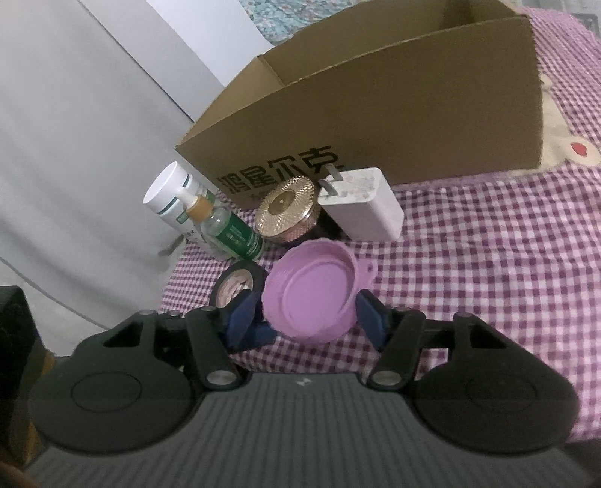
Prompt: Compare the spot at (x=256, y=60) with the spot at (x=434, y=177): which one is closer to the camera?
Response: the spot at (x=434, y=177)

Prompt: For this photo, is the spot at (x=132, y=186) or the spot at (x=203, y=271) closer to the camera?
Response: the spot at (x=203, y=271)

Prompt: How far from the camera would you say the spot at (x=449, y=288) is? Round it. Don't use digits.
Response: sixteen centimetres

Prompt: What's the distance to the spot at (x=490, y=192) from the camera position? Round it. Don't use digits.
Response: seventeen centimetres

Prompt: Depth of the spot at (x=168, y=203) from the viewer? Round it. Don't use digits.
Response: twenty-four centimetres

